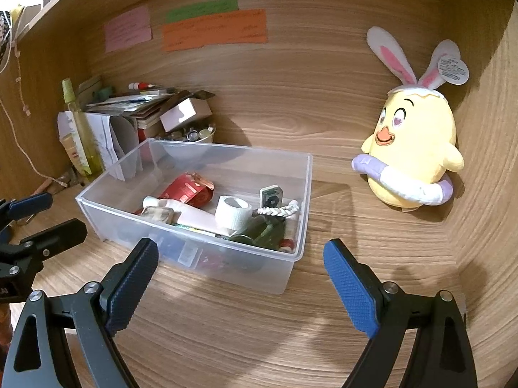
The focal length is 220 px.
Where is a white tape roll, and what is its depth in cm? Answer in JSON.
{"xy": [234, 212], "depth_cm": 23.2}
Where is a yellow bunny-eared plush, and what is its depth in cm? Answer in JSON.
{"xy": [414, 137], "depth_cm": 20.3}
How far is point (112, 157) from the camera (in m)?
0.35
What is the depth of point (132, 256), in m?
0.09
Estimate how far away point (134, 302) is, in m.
0.08
